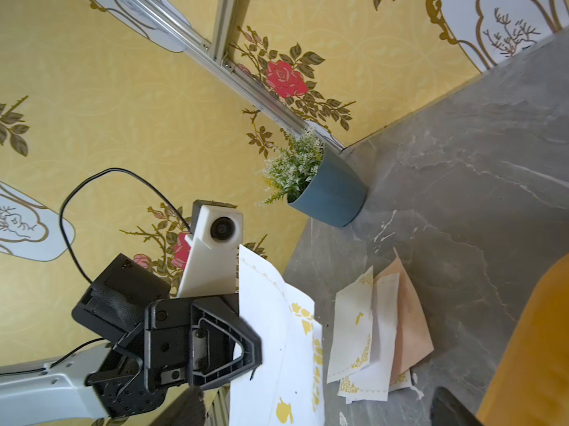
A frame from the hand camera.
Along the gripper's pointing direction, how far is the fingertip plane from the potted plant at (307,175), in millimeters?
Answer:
Approx. 445 mm
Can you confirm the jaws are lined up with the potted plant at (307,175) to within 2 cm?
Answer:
Nope
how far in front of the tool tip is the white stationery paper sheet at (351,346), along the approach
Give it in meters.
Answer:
Approx. 0.220 m
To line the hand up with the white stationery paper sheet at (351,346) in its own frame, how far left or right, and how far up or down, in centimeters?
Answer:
5.5 cm right; 19.9 cm down
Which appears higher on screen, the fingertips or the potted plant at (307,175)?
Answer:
The potted plant at (307,175)
